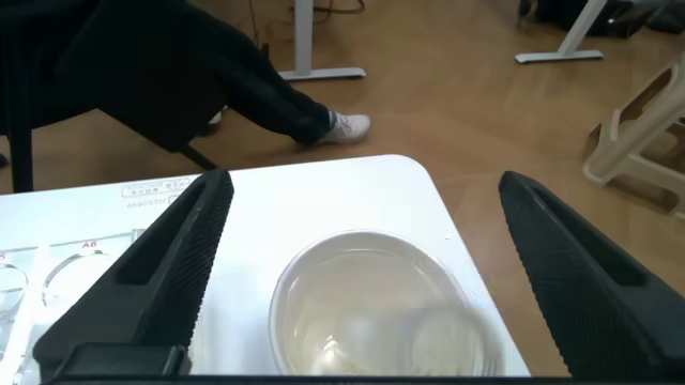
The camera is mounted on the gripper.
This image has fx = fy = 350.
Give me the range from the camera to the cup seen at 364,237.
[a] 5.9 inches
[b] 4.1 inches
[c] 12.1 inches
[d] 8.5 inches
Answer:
a
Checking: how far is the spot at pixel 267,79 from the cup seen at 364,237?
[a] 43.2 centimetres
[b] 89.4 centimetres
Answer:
b
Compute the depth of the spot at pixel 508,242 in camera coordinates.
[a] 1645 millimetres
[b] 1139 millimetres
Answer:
b
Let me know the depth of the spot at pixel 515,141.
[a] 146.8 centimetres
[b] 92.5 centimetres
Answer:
a
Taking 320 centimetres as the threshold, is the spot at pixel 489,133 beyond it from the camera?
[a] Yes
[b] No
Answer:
b
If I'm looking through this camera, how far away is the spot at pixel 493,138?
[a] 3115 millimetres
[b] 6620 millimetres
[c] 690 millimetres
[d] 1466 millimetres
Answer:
d
